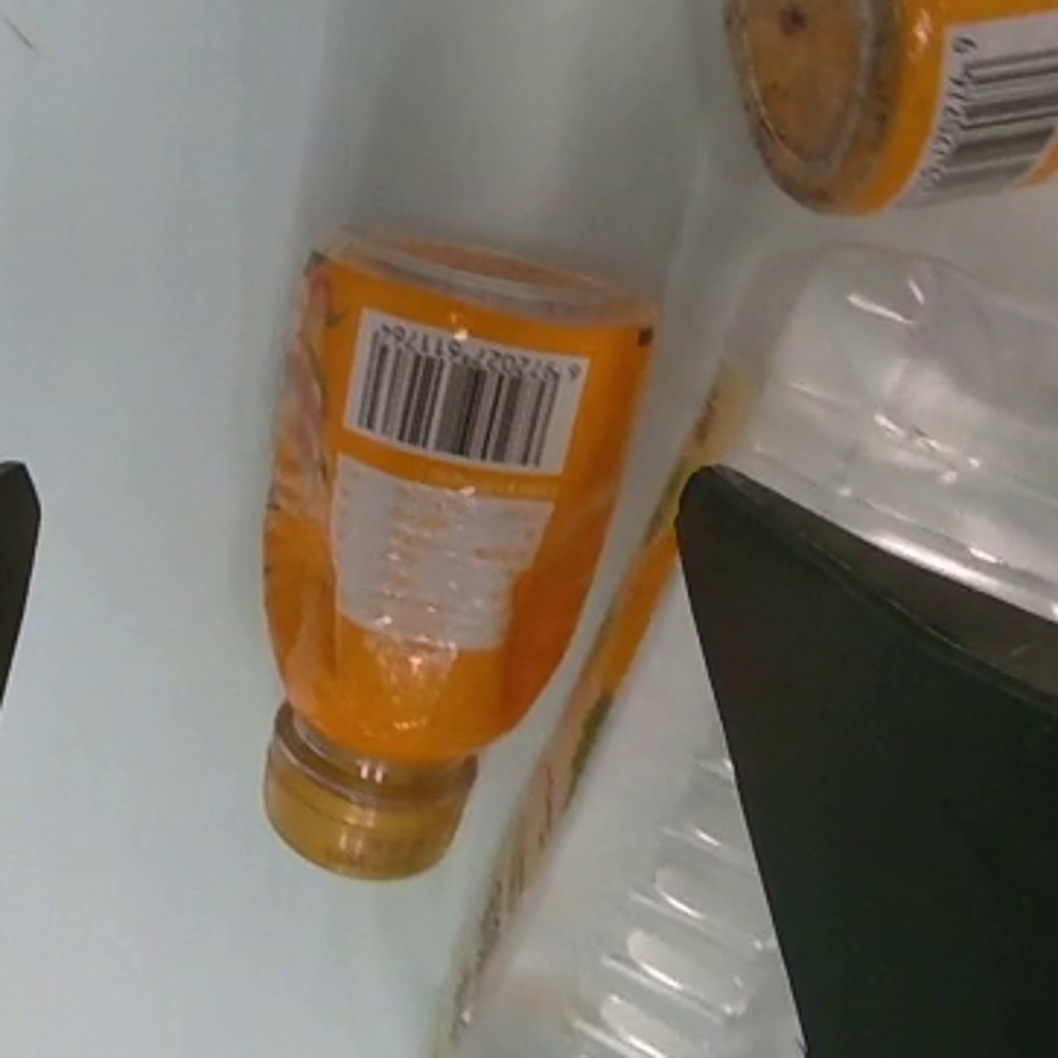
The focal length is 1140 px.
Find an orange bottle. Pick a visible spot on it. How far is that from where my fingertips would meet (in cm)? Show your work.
Where the fingertips would meet: at (353, 495), depth ~ 14.9 cm
Orange bottle: at (461, 380), depth ~ 17.5 cm
Forward = object depth - fingertip depth = 17.5 - 14.9 = 2.6 cm
Right of the fingertips ~ 1.6 cm
Down from the fingertips ~ -1.5 cm
Distance = sqrt(forward**2 + right**2 + down**2) = sqrt(2.6**2 + 1.6**2 + (-1.5)**2) = 3.4 cm
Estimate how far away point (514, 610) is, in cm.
18.7
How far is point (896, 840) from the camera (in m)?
0.091
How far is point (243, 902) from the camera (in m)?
0.258
